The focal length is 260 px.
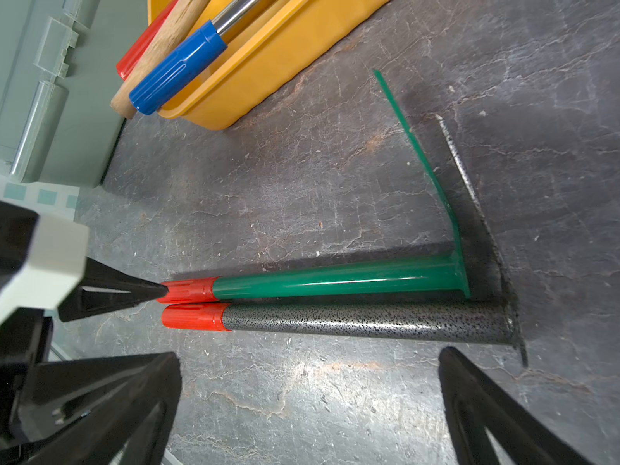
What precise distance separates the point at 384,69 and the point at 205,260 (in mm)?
270

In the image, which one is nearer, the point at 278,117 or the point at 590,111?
the point at 590,111

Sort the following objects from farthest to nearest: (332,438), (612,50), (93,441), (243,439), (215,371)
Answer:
(215,371), (243,439), (332,438), (612,50), (93,441)

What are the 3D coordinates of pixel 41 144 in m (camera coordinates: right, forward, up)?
(-0.427, 0.402, 0.130)

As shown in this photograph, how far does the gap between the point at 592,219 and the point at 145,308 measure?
466mm

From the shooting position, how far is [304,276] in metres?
0.217

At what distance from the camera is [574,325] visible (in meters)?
0.150

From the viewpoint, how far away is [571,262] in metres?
0.154

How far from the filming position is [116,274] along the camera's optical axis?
209 mm

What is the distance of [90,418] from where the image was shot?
65 millimetres

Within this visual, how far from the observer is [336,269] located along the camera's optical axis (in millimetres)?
204

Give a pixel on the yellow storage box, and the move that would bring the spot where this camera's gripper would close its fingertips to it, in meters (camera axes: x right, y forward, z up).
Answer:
(262, 59), offset (-0.042, 0.135, 0.194)

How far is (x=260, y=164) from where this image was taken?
0.290 m

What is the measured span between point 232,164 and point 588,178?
308 millimetres

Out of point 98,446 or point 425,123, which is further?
point 425,123

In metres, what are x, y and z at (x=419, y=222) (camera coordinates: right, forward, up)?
(0.083, 0.198, 0.007)

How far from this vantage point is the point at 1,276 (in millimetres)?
102

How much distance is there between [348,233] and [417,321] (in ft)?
0.289
